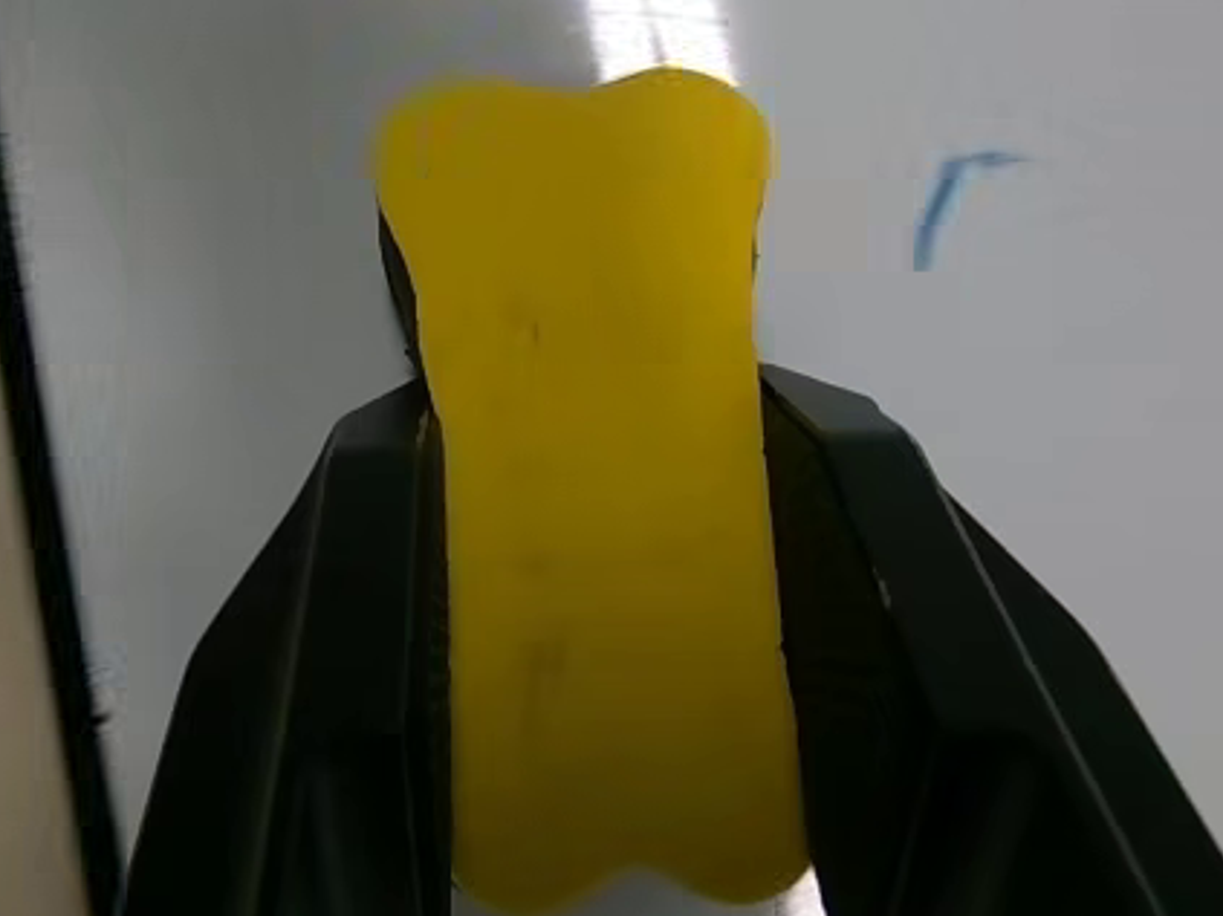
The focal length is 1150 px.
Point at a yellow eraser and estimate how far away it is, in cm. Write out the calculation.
Position in the image: (585, 489)
Edge pixels: (568, 90), (611, 878)
Size in pixels = √((611 − 568)² + (878 − 90)²) = 789 px
True size ≈ 5.8 cm
Distance from the camera = focal length × true size ÷ size in pixels = 1150 × 5.8 ÷ 789 = 8.5 cm
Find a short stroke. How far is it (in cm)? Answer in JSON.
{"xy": [946, 189], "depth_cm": 12.4}
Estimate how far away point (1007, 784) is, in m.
0.062
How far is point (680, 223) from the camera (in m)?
0.089
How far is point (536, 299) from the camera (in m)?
0.088
